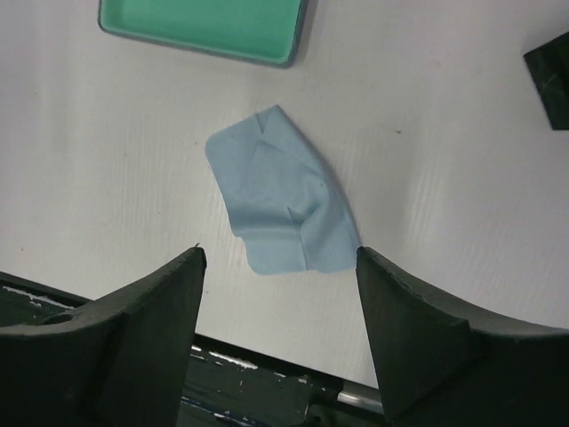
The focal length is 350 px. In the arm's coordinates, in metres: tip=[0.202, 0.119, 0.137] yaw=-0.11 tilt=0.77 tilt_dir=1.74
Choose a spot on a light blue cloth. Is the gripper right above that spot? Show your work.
Light blue cloth: pixel (287, 208)
Going straight down, the gripper lands at: (322, 211)
Error right in the picture: about -0.028 m
Error up in the picture: about 0.002 m
Picture right, in the arm's axes = (cos(yaw), sin(yaw)) = (cos(-0.11), sin(-0.11)) = (0.994, -0.110)
Picture up, in the arm's axes = (-sin(yaw), cos(yaw)) = (0.110, 0.994)
Move = error right * picture right + error up * picture up = -0.028 * (0.994, -0.110) + 0.002 * (0.110, 0.994) = (-0.028, 0.005) m
New position = tip + move = (0.202, 0.119) + (-0.028, 0.005) = (0.174, 0.124) m
Distance to move = sqrt((-0.028)^2 + 0.005^2) = 0.028 m
Lined up (within 0.02 m)? 0.028 >= 0.02, so no
